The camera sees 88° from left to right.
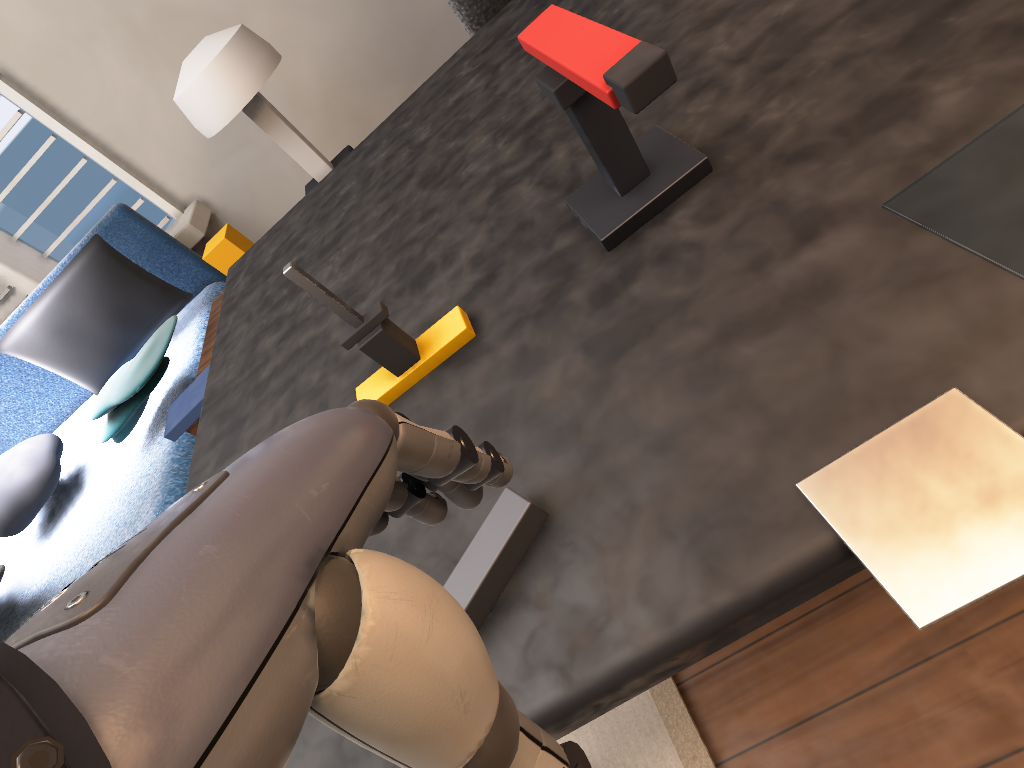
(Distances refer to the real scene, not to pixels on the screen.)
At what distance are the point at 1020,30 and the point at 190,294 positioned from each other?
229.5cm

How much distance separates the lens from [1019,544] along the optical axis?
24.6 centimetres

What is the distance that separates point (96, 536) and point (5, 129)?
1667 millimetres

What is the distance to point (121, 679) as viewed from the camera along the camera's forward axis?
62mm

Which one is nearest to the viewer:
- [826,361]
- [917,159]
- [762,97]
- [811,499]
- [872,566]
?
[872,566]

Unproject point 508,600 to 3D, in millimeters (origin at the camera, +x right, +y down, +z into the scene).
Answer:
(-3, 159, 387)

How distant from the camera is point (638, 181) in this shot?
0.512m

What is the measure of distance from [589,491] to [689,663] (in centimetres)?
12.6

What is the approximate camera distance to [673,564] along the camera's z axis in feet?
1.094

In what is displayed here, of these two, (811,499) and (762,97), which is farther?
(762,97)

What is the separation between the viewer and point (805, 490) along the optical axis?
1.014 ft

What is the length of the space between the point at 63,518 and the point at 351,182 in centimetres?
158.2

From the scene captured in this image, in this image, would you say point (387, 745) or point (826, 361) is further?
point (826, 361)

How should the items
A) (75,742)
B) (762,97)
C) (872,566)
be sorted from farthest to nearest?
1. (762,97)
2. (872,566)
3. (75,742)

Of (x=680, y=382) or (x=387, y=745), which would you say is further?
(x=680, y=382)

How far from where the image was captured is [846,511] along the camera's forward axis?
29.2 cm

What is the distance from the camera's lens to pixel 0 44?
189.8 cm

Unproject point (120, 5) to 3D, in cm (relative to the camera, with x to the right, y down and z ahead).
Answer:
(-142.5, -137.8, 192.3)

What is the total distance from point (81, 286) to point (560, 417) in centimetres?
208.0

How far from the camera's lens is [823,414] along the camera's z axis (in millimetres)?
328

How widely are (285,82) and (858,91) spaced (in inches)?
94.25

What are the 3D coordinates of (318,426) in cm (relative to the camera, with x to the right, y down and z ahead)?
(-4.4, 1.0, 11.9)

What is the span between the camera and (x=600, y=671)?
0.327 meters
